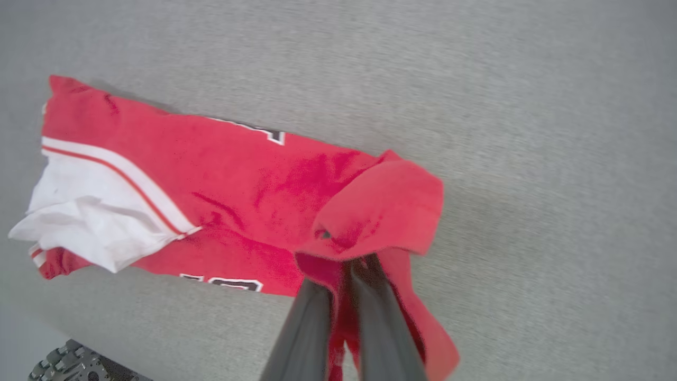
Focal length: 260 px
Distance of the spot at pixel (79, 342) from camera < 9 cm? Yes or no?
No

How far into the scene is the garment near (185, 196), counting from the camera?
Approximately 19.6 cm

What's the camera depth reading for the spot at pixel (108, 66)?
Approximately 24.0 cm

